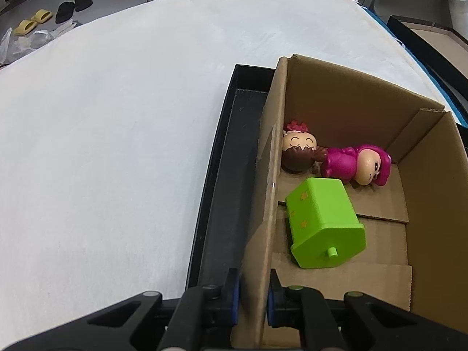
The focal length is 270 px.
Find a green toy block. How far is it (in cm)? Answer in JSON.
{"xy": [323, 227], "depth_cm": 15.0}
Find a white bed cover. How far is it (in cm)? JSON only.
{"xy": [91, 131], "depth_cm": 22.5}
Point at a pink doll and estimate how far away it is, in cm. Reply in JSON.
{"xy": [354, 163], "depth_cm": 19.9}
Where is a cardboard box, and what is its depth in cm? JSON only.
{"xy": [441, 201], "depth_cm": 16.7}
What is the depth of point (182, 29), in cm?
29.8
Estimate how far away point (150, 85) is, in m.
0.253
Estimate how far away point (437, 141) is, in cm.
17.2
